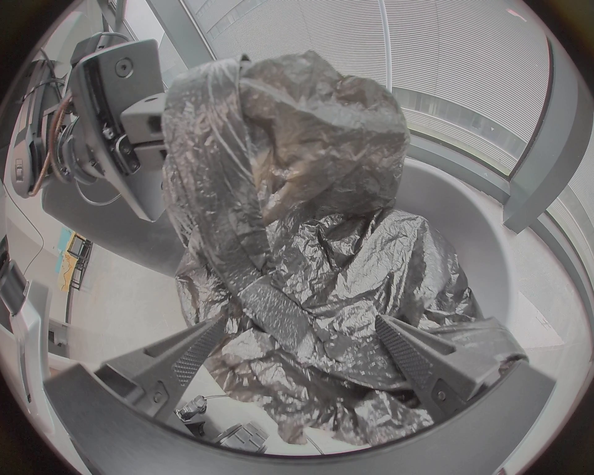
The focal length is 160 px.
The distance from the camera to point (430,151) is 13.5 inches.
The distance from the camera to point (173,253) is 11.4 inches.
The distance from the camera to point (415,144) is 14.4 inches.
